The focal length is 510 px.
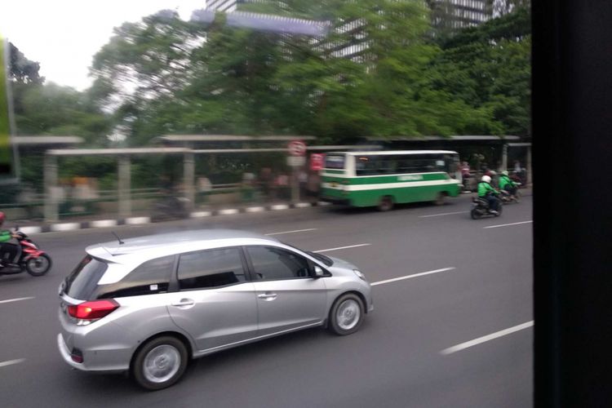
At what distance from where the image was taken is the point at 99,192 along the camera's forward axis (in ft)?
18.4

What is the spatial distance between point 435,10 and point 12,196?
3865 millimetres

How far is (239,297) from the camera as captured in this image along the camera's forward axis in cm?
398

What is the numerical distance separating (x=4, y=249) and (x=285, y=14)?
5053mm

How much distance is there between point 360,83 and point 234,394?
3.53 m

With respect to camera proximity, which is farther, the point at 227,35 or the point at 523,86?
the point at 227,35

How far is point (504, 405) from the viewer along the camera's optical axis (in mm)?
2855

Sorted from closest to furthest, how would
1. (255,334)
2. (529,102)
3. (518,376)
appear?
(529,102) → (518,376) → (255,334)

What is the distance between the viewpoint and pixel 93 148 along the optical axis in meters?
4.59

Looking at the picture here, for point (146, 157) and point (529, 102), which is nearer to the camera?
point (529, 102)

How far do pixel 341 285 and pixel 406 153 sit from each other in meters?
7.47

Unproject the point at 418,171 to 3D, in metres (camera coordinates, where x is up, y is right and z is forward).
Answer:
(0.80, 2.79, 12.73)

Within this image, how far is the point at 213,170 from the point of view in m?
6.16

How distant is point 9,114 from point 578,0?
2073 millimetres

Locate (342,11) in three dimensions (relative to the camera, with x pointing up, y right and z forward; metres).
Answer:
(1.74, 0.33, 4.66)

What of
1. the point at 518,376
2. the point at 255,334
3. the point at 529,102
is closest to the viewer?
the point at 529,102

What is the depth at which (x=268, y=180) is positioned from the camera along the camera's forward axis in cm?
691

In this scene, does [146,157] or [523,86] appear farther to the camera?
[146,157]

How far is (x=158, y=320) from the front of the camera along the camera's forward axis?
3617 mm

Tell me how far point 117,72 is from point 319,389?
3.08 metres

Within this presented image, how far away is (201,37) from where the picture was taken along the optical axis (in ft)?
14.5

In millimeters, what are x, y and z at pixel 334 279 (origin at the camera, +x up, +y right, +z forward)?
(-678, 253, 4605)

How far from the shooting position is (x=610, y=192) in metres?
1.72
